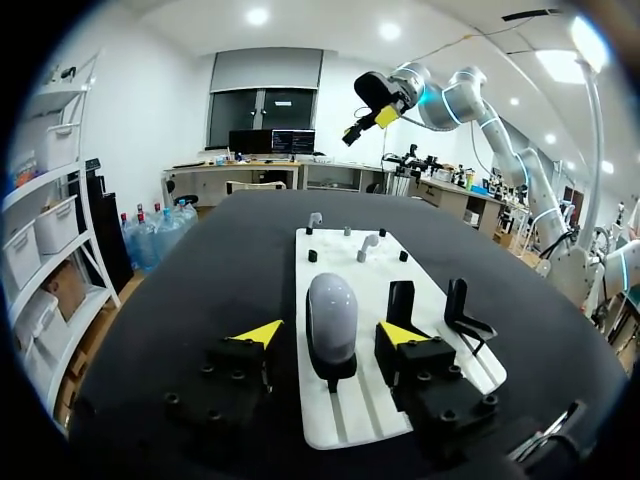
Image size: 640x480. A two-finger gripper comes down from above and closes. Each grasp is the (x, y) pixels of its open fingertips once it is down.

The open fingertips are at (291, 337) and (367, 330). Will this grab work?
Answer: Yes

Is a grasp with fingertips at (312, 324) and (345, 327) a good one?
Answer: No

